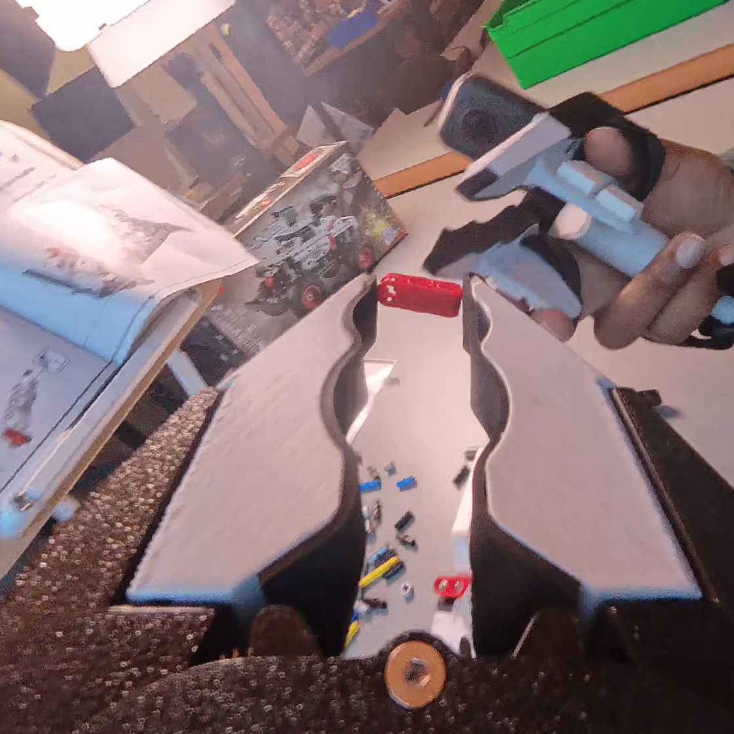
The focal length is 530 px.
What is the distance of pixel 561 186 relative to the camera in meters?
0.190

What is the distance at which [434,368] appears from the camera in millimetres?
471

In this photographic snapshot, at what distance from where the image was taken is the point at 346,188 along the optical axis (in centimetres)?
64.4

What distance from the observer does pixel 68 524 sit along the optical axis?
77mm

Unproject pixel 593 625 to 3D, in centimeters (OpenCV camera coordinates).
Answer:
(2.8, 3.1, 6.2)

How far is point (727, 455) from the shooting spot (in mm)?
266

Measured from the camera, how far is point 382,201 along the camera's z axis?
0.670m

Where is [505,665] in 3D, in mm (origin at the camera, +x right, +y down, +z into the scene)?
(14, 30, 54)

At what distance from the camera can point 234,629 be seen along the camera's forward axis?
6.6 centimetres

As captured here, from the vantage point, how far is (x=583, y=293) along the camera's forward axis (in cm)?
24.4

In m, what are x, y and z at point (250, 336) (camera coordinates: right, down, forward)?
(-0.132, -0.039, 0.644)

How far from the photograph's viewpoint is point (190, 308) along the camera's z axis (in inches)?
17.58
